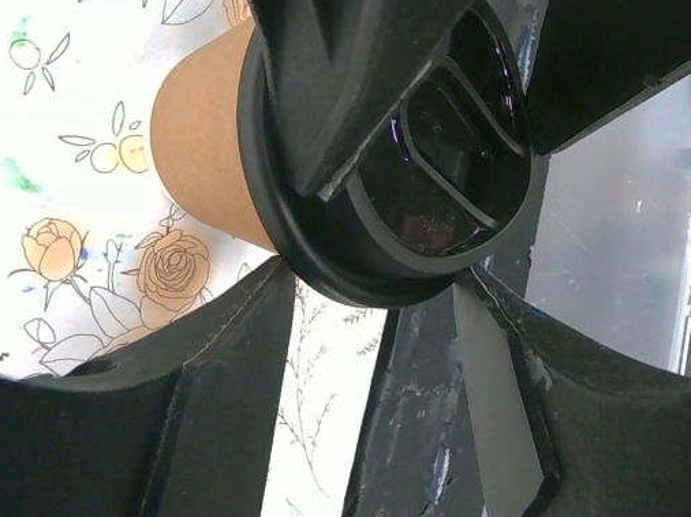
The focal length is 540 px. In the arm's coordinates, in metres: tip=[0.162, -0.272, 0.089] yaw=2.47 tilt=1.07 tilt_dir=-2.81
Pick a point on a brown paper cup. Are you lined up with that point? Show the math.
Brown paper cup: at (194, 143)
Where the gripper would land if lowered vertically: (372, 268)
Error right in the picture ≈ -0.034 m
Error up in the picture ≈ 0.034 m
Picture right, in the arm's axes = (cos(yaw), sin(yaw)) = (cos(2.47), sin(2.47)) = (-0.783, 0.622)
Picture up, in the arm's axes = (-sin(yaw), cos(yaw)) = (-0.622, -0.783)
Move = error right × picture right + error up × picture up = -0.034 × (-0.783, 0.622) + 0.034 × (-0.622, -0.783) = (0.005, -0.048) m
Target = tip + move = (0.162, -0.272) + (0.005, -0.048) = (0.167, -0.320) m
Length of the move = √(0.005² + (-0.048)²) = 0.048 m
Lined up (within 0.02 m)? 0.048 ≥ 0.02, so no
